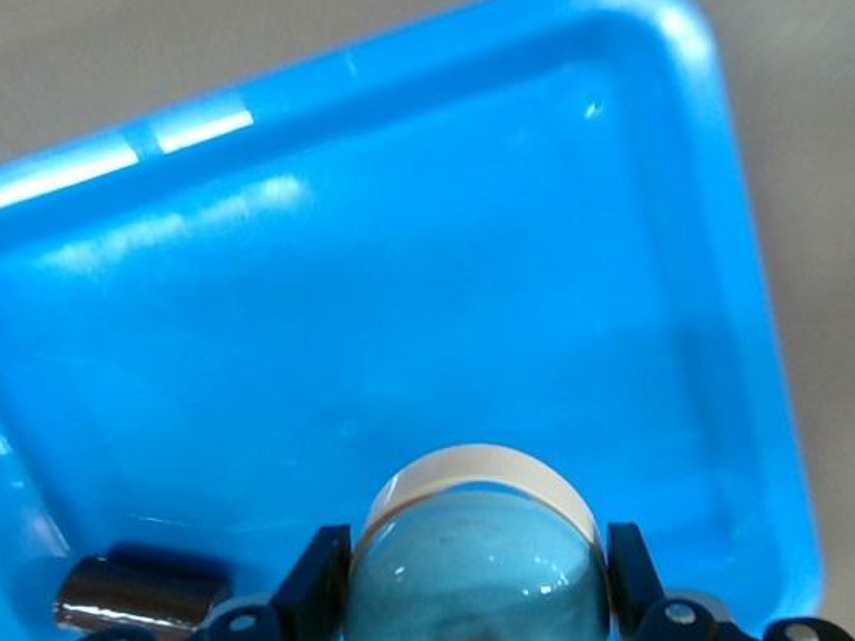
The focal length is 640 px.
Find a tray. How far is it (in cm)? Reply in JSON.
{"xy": [484, 286], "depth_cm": 24.4}
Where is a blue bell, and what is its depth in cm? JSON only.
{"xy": [478, 581], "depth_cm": 12.0}
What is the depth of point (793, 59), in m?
0.223
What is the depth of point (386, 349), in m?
0.253
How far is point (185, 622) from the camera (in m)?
0.265
